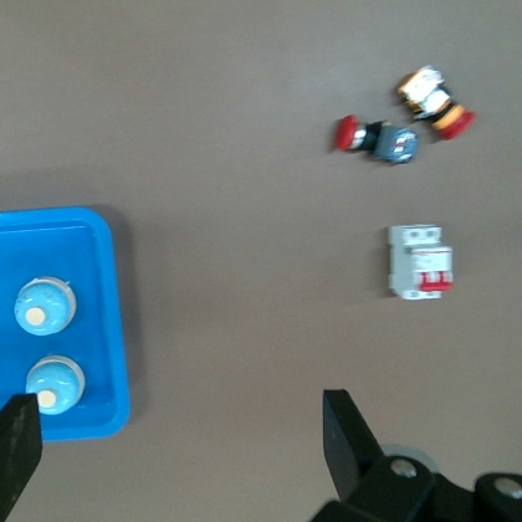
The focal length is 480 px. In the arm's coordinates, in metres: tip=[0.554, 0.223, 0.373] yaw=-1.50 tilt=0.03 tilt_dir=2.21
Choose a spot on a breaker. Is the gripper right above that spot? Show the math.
Breaker: pixel (421, 261)
Spot straight below the gripper: (207, 234)
Gap right in the picture ≈ 0.216 m
Gap up in the picture ≈ -0.021 m
Picture right, in the arm's axes = (cos(yaw), sin(yaw)) = (cos(-1.50), sin(-1.50)) = (0.071, -0.997)
Picture up, in the arm's axes = (-sin(yaw), cos(yaw)) = (0.997, 0.071)
Move = gap right × picture right + gap up × picture up = 0.216 × (0.071, -0.997) + (-0.021) × (0.997, 0.071) = (-0.006, -0.217) m
New position = tip + move = (0.554, 0.223) + (-0.006, -0.217) = (0.548, 0.006) m
Length of the move = √((-0.006)² + (-0.217)²) = 0.217 m
Lined up (within 0.02 m)? 0.217 ≥ 0.02, so no
